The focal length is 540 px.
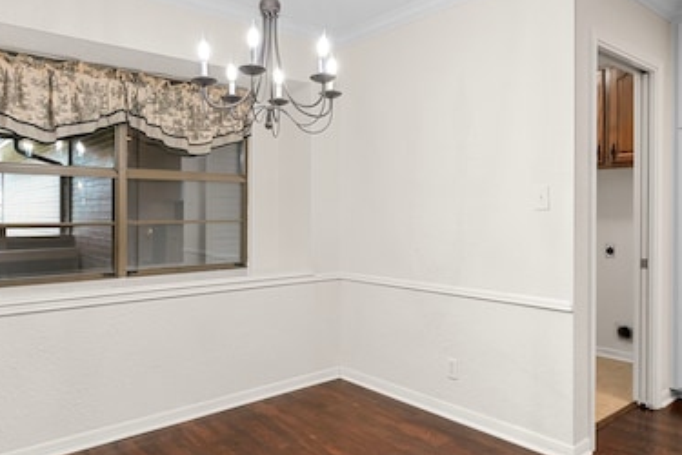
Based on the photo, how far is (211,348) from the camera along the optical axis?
3.64 m

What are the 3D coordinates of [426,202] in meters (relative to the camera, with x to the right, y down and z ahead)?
(0.58, -0.17, 3.63)

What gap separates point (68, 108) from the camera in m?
3.26

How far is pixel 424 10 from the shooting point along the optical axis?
3.53 metres

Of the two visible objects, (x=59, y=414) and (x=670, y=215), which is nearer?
(x=59, y=414)

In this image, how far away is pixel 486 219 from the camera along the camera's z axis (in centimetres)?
325

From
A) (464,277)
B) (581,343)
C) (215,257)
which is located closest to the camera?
(581,343)

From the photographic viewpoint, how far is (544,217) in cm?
294

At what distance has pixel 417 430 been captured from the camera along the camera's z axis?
10.8ft

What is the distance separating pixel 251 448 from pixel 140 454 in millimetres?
600

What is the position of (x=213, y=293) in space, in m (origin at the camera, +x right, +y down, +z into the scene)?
(-0.84, 0.44, 3.65)

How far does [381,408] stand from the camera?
3.66 m

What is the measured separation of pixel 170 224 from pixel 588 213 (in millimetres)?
2730

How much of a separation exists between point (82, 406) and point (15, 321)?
62 centimetres

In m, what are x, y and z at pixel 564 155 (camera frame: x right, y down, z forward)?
(1.18, -0.38, 2.82)

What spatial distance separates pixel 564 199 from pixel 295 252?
2193 mm

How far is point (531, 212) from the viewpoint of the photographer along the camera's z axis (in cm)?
300

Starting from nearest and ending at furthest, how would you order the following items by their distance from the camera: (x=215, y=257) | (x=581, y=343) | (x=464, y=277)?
1. (x=581, y=343)
2. (x=464, y=277)
3. (x=215, y=257)

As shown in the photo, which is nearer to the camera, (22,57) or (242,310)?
(22,57)

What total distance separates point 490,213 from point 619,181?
2.22 m

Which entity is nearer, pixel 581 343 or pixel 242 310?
pixel 581 343

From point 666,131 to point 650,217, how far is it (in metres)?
0.60

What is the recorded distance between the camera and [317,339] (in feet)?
13.8
